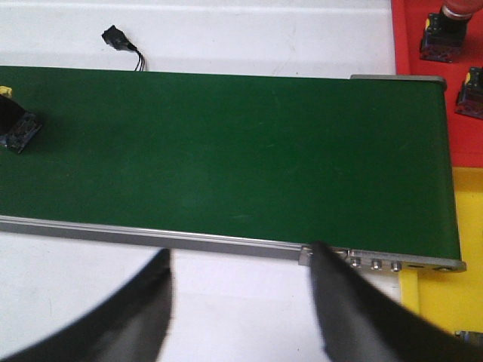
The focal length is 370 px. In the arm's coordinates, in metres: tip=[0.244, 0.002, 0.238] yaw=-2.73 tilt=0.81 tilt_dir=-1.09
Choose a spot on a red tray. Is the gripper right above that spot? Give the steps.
Red tray: pixel (410, 13)
Spot straight below the gripper: (267, 324)
Offset right in the picture ≈ 0.179 m
Offset up in the picture ≈ 0.331 m
Picture right, in the arm's axes = (cos(yaw), sin(yaw)) = (cos(-2.73), sin(-2.73)) = (-0.916, -0.400)
Picture up, in the arm's axes = (-sin(yaw), cos(yaw)) = (0.400, -0.916)
Move = offset right × picture right + offset up × picture up = 0.179 × (-0.916, -0.400) + 0.331 × (0.400, -0.916) = (-0.032, -0.375) m
Goal = tip + move = (0.244, 0.002) + (-0.032, -0.375) = (0.212, -0.373) m
Distance to move = √((-0.032)² + (-0.375)²) = 0.376 m
Lined up (within 0.02 m)? 0.376 ≥ 0.02, so no
